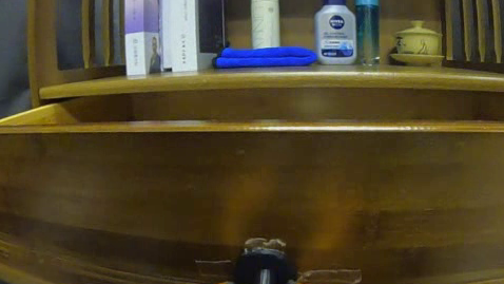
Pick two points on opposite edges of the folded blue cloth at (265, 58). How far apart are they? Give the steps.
Real span ~ 13.6 cm
Opposite edges: (216, 59), (317, 57)
Span in pixels = sqrt((317 - 216)**2 + (59 - 57)**2) = 101 px
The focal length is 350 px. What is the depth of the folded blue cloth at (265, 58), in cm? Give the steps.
Distance from the camera = focal length * real span / span in pixels = 350 * 13.6 / 101 = 47.1 cm
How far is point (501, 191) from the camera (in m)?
0.135
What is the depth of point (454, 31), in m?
0.496
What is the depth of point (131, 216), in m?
0.154
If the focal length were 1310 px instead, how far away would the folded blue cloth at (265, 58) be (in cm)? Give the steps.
Distance from the camera = focal length * real span / span in pixels = 1310 * 13.6 / 101 = 176.4 cm
